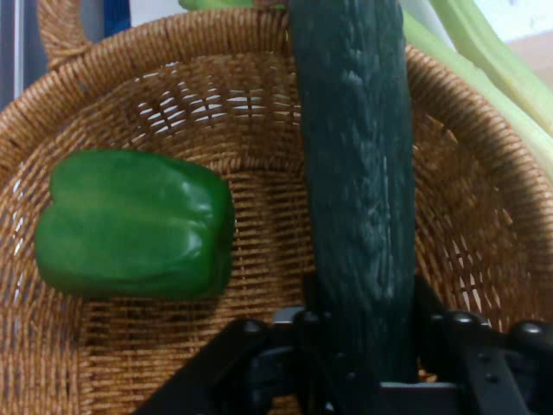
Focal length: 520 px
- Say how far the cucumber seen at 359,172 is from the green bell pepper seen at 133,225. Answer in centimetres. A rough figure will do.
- 11 cm
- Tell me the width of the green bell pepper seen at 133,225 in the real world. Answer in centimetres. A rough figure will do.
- 8 cm
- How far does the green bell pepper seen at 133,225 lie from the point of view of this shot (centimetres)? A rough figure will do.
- 22 cm
